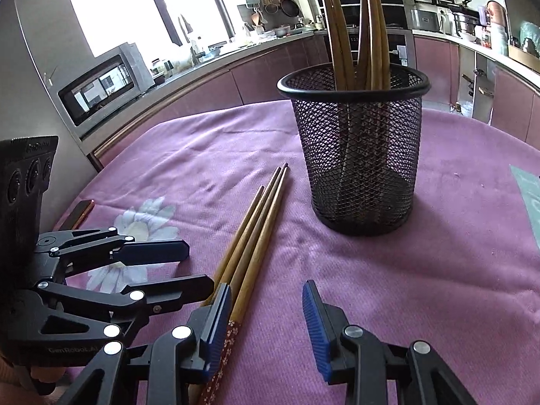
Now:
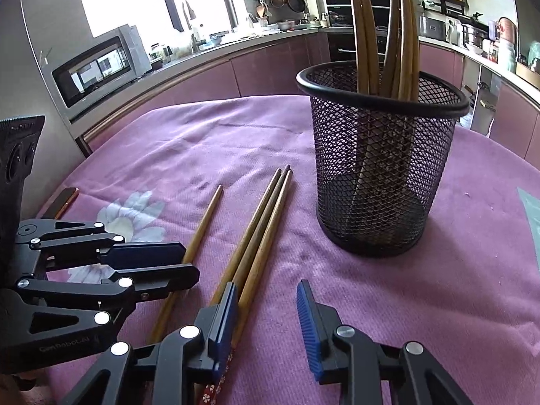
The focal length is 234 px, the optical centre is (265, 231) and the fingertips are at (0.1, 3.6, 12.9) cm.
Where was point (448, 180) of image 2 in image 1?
[436, 163]
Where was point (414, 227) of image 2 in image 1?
[399, 205]
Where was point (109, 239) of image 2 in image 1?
[121, 240]
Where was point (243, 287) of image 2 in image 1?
[246, 271]
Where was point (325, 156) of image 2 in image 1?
[311, 151]
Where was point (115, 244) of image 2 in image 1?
[125, 243]
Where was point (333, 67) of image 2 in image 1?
[312, 70]
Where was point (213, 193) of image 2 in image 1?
[219, 193]
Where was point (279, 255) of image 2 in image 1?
[279, 241]
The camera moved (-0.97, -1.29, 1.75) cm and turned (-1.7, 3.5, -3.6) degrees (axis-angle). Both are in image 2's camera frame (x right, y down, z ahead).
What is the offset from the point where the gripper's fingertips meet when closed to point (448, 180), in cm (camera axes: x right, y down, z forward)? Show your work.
In image 1: (436, 163)
Lens distortion: too large to triangulate
Depth by eye ≈ 15.8 cm
Right of the camera ≈ 16.5 cm
Down from the camera ≈ -4.6 cm
From the fingertips = (right, down, depth) − fingertips = (16.5, -4.6, 15.8) − (0.1, 3.6, 12.9) = (16.4, -8.2, 2.9) cm
Between the fingers? no
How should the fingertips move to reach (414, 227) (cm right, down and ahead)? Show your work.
In image 1: (399, 205)
Lens distortion: too large to triangulate
Depth by eye ≈ 11.7 cm
Right of the camera ≈ 8.7 cm
Down from the camera ≈ -0.2 cm
From the fingertips = (right, down, depth) − fingertips = (8.7, -0.2, 11.7) − (0.1, 3.6, 12.9) = (8.6, -3.8, -1.2) cm
Between the fingers? no
